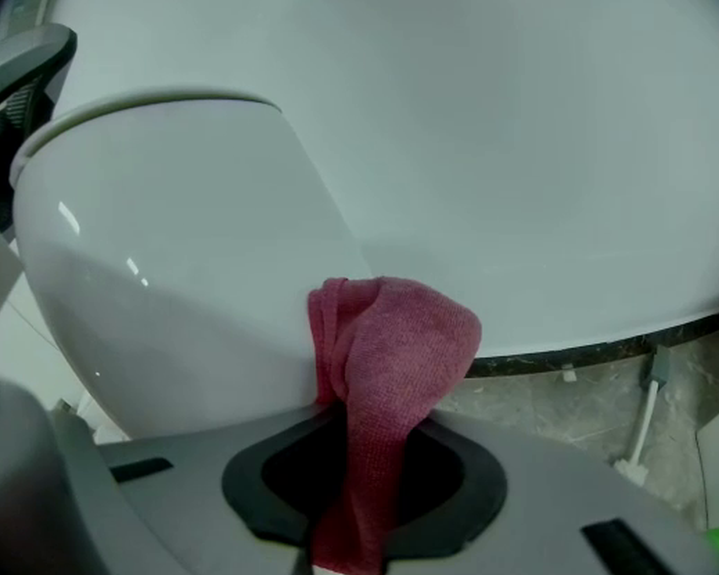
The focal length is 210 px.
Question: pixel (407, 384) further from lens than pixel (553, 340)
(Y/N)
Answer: N.

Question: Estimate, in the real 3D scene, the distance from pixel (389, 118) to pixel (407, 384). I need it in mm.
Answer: Around 290 millimeters.

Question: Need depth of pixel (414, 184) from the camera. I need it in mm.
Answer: Around 262 millimeters.

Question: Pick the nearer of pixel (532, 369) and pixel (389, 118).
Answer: Pixel (389, 118).

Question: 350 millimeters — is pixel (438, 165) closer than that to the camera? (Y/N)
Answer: Y.

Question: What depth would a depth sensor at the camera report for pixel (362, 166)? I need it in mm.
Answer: Around 268 millimeters.

